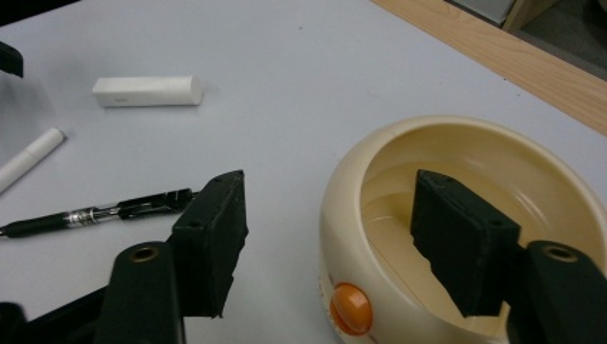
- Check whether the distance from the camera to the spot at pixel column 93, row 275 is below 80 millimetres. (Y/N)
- N
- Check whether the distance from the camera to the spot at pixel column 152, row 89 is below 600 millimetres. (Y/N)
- Y
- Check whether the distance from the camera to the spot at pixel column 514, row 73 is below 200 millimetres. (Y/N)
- N
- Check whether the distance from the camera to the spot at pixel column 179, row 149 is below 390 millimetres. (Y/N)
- Y
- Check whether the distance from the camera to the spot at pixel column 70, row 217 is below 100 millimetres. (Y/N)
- N
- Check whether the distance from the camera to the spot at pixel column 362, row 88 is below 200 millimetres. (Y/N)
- N
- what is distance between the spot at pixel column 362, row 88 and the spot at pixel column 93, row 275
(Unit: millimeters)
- 248 millimetres
